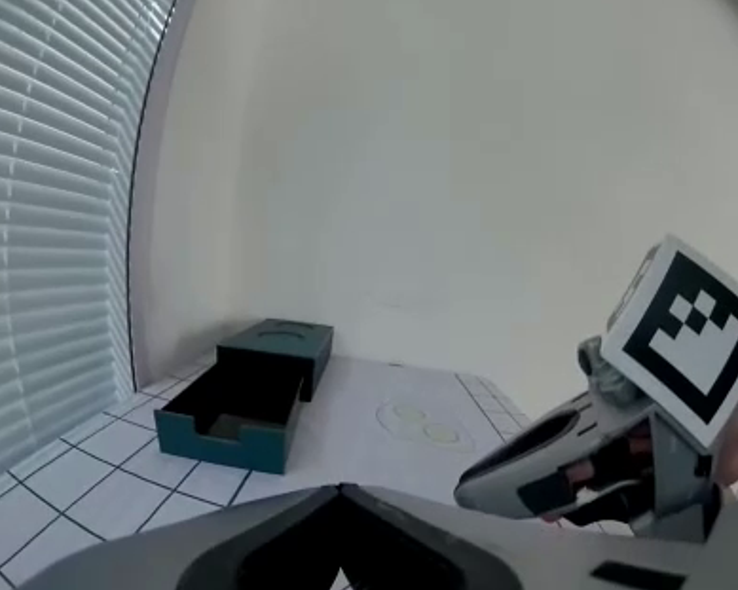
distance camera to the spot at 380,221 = 60.9cm
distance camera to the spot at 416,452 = 29.6cm
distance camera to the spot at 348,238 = 60.8cm
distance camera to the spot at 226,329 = 59.3cm
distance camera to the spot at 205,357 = 47.2cm
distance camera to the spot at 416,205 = 61.1cm
